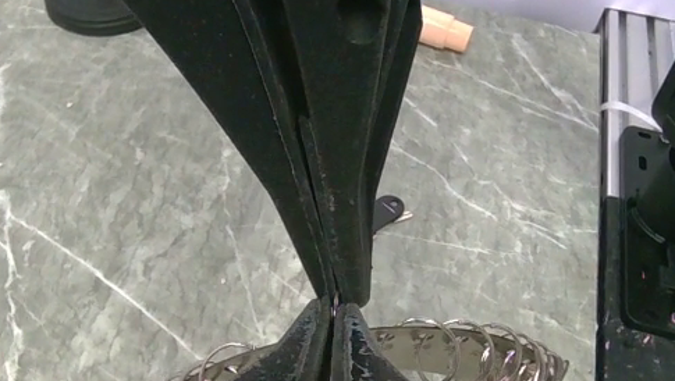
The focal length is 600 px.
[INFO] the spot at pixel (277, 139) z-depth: 4.7 in
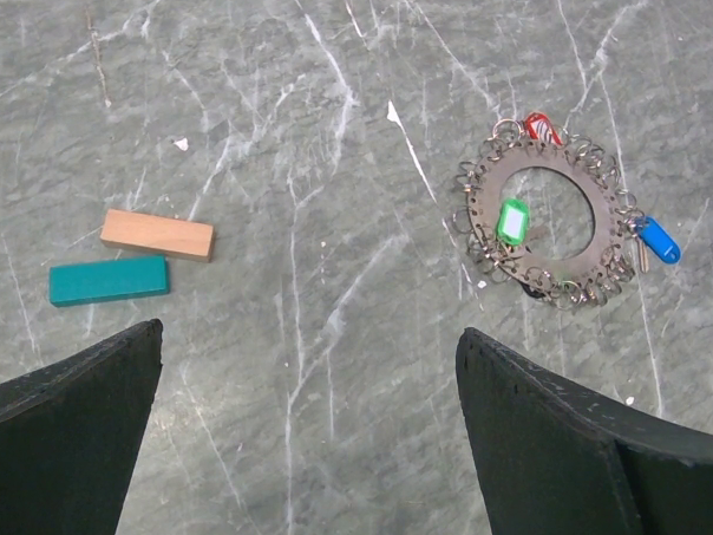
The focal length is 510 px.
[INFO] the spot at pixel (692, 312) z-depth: 17.2 in
